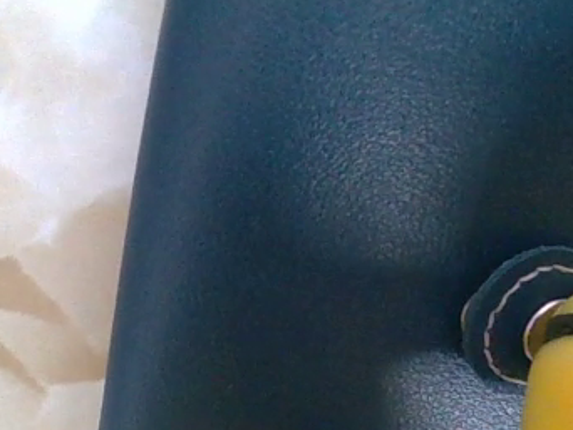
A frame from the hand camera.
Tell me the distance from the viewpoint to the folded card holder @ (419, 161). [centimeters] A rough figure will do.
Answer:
8
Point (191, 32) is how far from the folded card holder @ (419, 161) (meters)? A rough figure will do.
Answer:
0.03
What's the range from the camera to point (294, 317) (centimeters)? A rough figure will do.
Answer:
8
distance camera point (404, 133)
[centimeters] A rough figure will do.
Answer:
8
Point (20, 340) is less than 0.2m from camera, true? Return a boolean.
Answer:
true
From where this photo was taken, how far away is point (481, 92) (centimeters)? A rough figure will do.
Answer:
8
